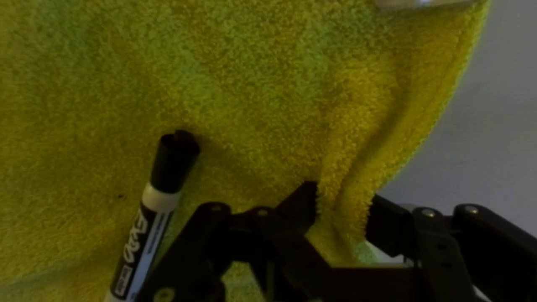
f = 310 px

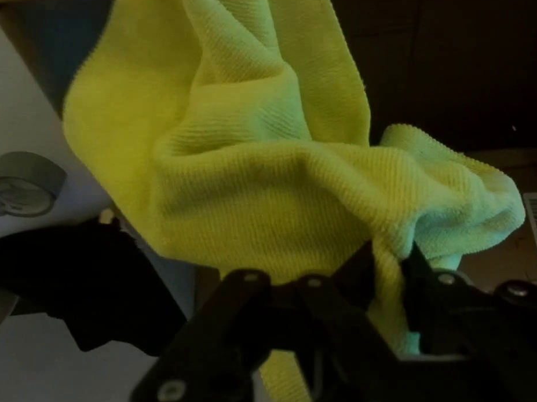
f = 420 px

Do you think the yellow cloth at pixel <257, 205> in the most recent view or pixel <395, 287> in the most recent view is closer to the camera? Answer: Depth-wise, of the yellow cloth at pixel <257, 205> in the most recent view and pixel <395, 287> in the most recent view, the nearer is pixel <395, 287> in the most recent view.
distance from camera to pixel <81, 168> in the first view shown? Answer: Pixel <81, 168> in the first view shown has a depth from the camera of 15.6 cm.
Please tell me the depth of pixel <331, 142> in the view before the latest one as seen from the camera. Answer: Measured from the camera, pixel <331, 142> in the view before the latest one is 14.7 cm away.
